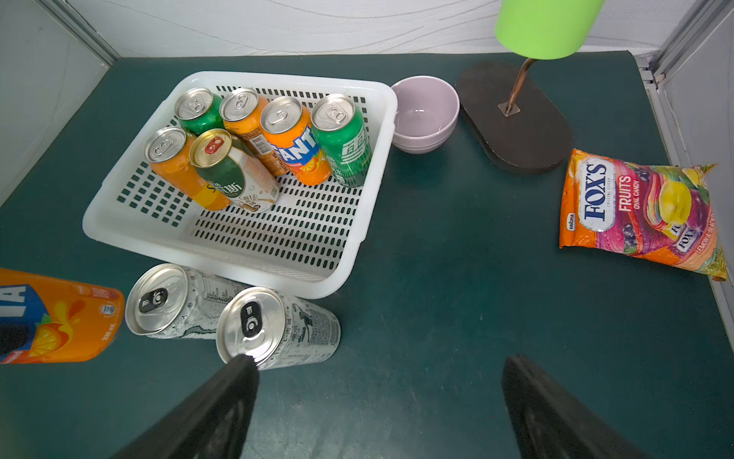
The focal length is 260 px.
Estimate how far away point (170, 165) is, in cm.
31.6
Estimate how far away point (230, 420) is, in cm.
8.1
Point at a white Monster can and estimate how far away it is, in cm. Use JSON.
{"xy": [273, 327], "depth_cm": 19.1}
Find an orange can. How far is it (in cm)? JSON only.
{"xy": [286, 117], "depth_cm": 31.8}
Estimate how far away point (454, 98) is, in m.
0.37
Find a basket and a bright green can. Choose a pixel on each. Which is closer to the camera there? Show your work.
Basket: pixel (289, 247), depth ≈ 37.6 cm
Bright green can: pixel (340, 134), depth ≈ 30.4 cm
Compare the depths: 30.4 < 37.6
Answer: bright green can
